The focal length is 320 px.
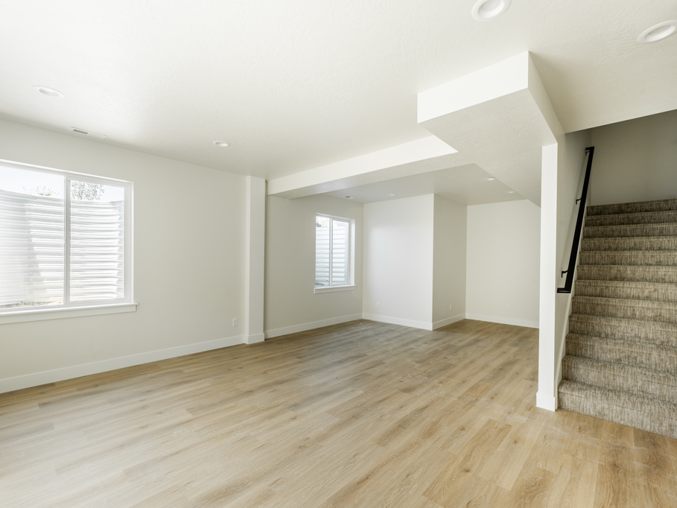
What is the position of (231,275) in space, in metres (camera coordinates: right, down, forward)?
(-1.62, 0.32, 4.92)

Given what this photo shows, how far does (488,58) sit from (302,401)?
3.03m

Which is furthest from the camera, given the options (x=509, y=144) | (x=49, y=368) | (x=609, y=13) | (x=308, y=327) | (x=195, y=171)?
(x=308, y=327)

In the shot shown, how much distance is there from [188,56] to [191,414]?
8.86ft

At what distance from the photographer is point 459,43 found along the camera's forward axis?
1.88m

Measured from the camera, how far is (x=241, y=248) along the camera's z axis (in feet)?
16.6

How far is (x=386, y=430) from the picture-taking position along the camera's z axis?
246 centimetres

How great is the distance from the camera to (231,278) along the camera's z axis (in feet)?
16.2

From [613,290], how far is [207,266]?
4.99 metres

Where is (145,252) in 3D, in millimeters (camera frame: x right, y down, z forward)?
(-2387, -14, 4037)

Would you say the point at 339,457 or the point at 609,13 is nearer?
the point at 609,13

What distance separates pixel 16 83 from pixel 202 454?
3.03 meters

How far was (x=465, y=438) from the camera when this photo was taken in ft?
7.75

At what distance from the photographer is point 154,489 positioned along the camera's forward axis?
1.86 metres

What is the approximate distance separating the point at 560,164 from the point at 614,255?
175 centimetres

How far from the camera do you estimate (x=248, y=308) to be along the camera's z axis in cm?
502

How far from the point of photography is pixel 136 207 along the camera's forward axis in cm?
396

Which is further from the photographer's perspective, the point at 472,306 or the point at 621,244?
the point at 472,306

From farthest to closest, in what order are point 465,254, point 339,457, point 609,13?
point 465,254, point 339,457, point 609,13

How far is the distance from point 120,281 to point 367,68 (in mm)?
3680

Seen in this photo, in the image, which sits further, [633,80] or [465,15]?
[633,80]

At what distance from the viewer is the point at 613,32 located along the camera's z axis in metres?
1.71

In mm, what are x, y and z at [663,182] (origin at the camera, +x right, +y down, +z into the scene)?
(4904, -1071, 4797)
